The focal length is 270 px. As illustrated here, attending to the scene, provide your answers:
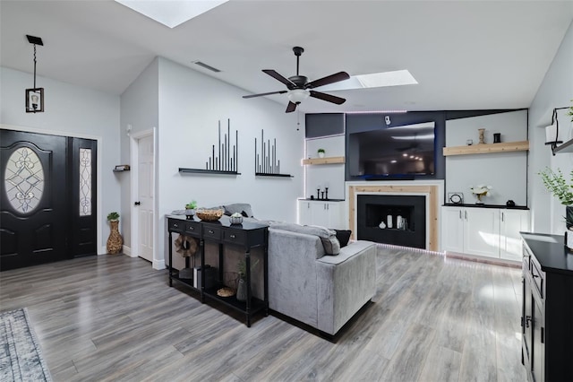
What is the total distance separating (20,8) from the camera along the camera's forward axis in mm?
3084

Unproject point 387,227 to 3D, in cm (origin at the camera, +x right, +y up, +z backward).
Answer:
(217, -78, -584)

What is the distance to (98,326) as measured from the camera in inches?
98.0

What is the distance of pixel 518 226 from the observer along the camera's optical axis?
4.23 m

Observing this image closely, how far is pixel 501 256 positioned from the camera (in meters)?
4.35

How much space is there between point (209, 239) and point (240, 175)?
8.48 feet

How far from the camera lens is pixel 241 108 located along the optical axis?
5391 millimetres

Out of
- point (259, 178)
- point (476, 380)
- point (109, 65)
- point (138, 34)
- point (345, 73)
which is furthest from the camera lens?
point (259, 178)

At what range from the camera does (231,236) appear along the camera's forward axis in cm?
267

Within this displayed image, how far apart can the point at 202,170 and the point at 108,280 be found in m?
2.05

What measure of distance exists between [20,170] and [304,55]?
4.64m

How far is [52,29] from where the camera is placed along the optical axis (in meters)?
3.44

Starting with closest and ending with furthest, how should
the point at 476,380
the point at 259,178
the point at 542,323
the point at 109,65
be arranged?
the point at 542,323 < the point at 476,380 < the point at 109,65 < the point at 259,178

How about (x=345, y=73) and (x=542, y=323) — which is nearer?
(x=542, y=323)

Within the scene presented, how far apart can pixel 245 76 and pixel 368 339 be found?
4.19 meters

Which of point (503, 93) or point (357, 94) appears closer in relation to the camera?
point (503, 93)

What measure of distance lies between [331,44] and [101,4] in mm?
2556

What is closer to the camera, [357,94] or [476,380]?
[476,380]

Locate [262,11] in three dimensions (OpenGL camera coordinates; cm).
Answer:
(-24, 178, -269)

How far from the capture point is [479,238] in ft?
15.0

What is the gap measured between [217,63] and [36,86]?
9.73 feet

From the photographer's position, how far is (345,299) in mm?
2393

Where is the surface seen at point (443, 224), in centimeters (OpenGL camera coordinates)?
(286, -61, -493)
